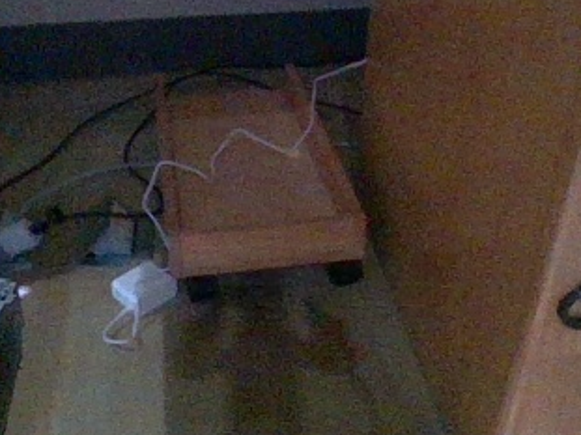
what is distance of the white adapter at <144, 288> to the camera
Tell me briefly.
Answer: 94.8 cm or so.
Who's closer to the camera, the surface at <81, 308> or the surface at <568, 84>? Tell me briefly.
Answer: Closer: the surface at <568, 84>
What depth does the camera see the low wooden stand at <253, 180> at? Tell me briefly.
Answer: Maybe 103.9 cm.
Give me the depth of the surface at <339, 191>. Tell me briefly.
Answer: Somewhere near 98.6 cm.
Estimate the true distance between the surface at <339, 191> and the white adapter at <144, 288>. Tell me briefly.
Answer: The distance is about 28.0 cm.
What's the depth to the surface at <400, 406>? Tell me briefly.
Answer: About 82.9 cm.
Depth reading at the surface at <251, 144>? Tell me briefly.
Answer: Depth: 111.9 cm.
